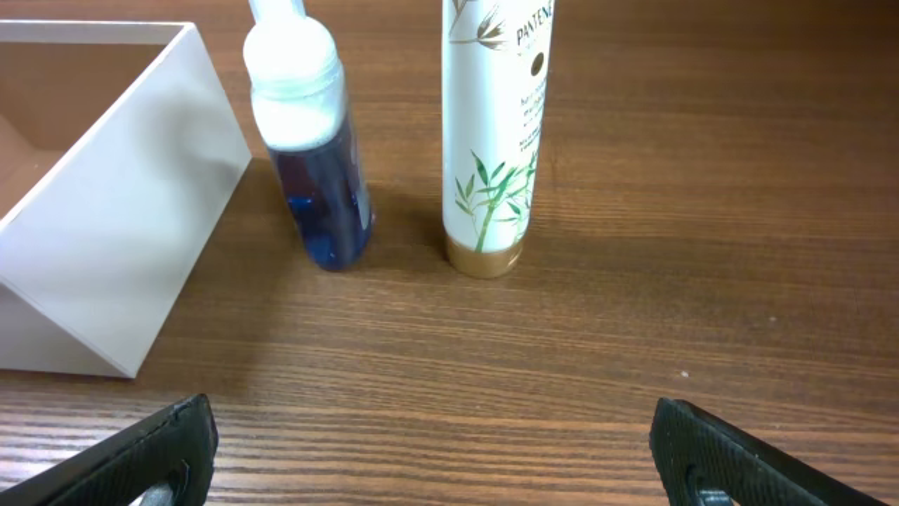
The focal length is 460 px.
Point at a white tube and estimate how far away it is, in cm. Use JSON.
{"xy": [497, 30], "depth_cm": 16.5}
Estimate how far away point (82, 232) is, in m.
0.197
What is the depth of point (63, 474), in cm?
6.0
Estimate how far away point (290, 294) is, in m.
0.273
